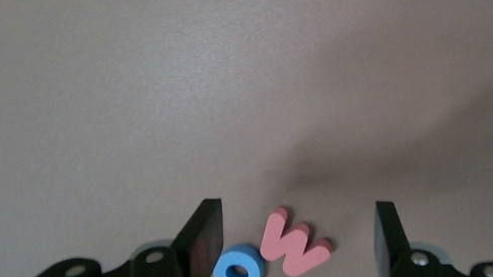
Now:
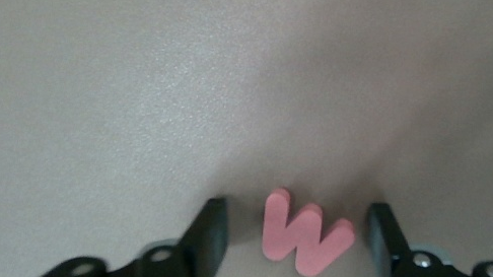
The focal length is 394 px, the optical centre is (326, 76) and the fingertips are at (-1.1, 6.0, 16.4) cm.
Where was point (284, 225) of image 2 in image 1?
[279, 236]
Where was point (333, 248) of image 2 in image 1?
[313, 259]
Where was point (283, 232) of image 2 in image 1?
[277, 242]
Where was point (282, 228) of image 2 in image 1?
[277, 238]
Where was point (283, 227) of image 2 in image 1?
[278, 238]
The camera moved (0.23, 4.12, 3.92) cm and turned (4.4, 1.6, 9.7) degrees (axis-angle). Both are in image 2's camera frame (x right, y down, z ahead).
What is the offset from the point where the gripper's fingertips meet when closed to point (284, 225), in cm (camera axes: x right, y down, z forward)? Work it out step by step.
In image 1: (279, 236)
Lens distortion: small
Corrected for the turn = (279, 236) rotated by (-4.4, -1.6, -9.7) degrees = (297, 280)
Disparity in y = 280 - 225 = 55 px
Pixels from centre = 280 - 76 = 204 px
Depth = (focal length × move down - pixels from centre × move ahead) / disparity = (394 × 4.12 - 204 × 3.92) / 55 = (1623.28 - 799.68) / 55 = 823.6 / 55 = 15.0 cm
Right of the camera = (x - centre x) × depth / focal length = (284 - 326) × 15.0 / 394 = -1.6 cm
Down from the camera = (y - centre y) × depth / focal length = (225 - 76) × 15.0 / 394 = 5.7 cm
Offset = (right, down, depth) - fingertips = (-1.6, 5.7, 15.0) - (-1.1, 6.0, 16.4) = (-0.5, -0.3, -1.4) cm
Between the fingers? yes
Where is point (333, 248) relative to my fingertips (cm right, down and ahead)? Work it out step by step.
In image 1: (313, 259)
Lens distortion: small
Corrected for the turn = (313, 259) rotated by (-4.4, -1.6, -9.7) degrees = (336, 298)
Disparity in y = 298 - 248 = 50 px
Pixels from centre = 298 - 76 = 222 px
Depth = (focal length × move down - pixels from centre × move ahead) / disparity = (394 × 4.12 - 222 × 3.92) / 50 = (1623.28 - 870.24) / 50 = 753.04 / 50 = 15.1 cm
Right of the camera = (x - centre x) × depth / focal length = (333 - 326) × 15.1 / 394 = 0.3 cm
Down from the camera = (y - centre y) × depth / focal length = (248 - 76) × 15.1 / 394 = 6.6 cm
Offset = (right, down, depth) - fingertips = (0.3, 6.6, 15.1) - (-1.1, 6.0, 16.4) = (1.4, 0.6, -1.3) cm
Between the fingers? yes
